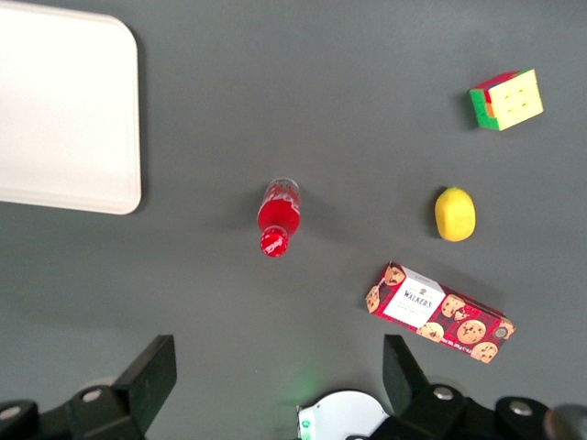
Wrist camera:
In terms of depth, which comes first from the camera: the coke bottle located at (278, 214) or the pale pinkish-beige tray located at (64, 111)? coke bottle
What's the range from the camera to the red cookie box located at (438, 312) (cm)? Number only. 56.5
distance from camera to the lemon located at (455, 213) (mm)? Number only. 501
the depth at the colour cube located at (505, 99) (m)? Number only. 0.440
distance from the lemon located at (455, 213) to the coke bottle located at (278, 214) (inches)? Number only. 10.3
